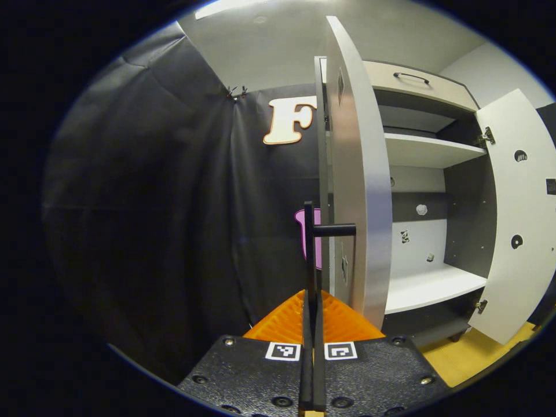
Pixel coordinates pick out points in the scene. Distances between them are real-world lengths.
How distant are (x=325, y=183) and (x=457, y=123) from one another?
0.577m

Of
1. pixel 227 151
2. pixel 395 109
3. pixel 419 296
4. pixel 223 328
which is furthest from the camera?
pixel 227 151

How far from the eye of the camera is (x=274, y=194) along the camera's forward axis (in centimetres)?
80.0

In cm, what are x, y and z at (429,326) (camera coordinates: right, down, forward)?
(48.1, 46.4, 33.7)

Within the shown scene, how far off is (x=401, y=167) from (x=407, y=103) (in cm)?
28.0

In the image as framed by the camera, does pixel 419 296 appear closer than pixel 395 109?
Yes

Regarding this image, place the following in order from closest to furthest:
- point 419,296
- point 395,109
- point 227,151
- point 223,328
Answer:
point 419,296 → point 395,109 → point 223,328 → point 227,151

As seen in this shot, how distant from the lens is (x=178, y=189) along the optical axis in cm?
48.2

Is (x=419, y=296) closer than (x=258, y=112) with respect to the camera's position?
Yes

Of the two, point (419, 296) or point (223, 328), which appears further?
point (223, 328)

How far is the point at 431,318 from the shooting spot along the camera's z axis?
0.364 meters

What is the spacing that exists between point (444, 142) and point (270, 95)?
0.863 m

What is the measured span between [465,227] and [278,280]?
822 millimetres

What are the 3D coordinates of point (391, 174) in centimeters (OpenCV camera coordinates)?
(39.7, -14.1, 55.6)

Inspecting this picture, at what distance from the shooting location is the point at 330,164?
12.33 inches

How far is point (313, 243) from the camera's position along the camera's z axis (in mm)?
113

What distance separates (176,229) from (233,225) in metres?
0.371

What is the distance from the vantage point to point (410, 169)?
536 millimetres

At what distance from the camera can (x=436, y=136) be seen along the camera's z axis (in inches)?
19.01

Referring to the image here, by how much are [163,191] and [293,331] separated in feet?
1.562

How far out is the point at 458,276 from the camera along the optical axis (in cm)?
33.5

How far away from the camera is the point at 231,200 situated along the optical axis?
0.835 m

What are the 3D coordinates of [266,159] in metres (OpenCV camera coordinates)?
(-0.056, -0.247, 0.804)
